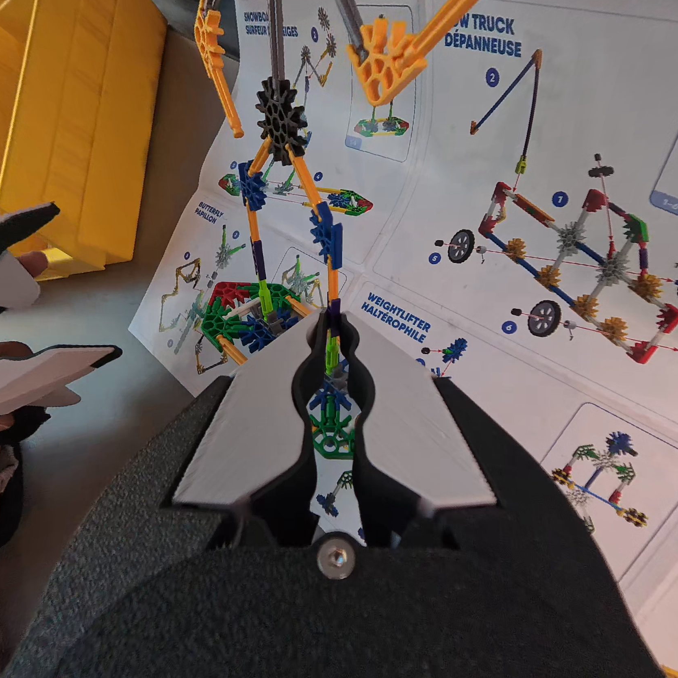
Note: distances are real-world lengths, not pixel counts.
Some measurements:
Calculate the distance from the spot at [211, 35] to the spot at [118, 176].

25.3cm or so.

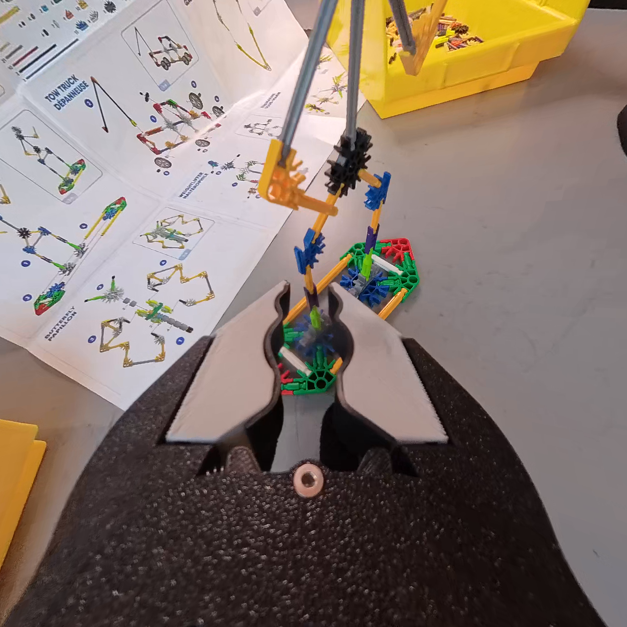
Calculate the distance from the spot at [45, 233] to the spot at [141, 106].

17.4cm or so.

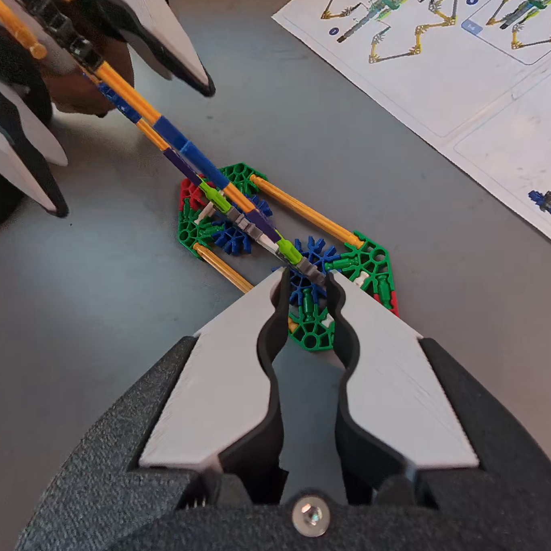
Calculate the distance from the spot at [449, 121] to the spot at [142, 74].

26.0cm or so.

